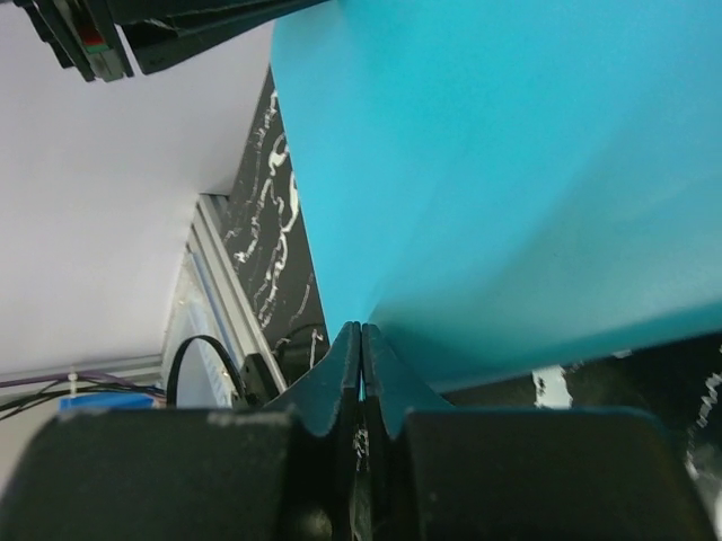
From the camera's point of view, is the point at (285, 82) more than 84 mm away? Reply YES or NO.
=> YES.
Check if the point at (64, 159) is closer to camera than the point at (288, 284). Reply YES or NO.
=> NO.
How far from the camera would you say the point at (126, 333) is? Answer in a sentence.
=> It's 597 mm away.
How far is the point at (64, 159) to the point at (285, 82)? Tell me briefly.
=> 318 mm
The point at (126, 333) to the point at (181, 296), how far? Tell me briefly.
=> About 116 mm.
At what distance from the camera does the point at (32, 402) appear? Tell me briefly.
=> Roughly 539 mm from the viewpoint.
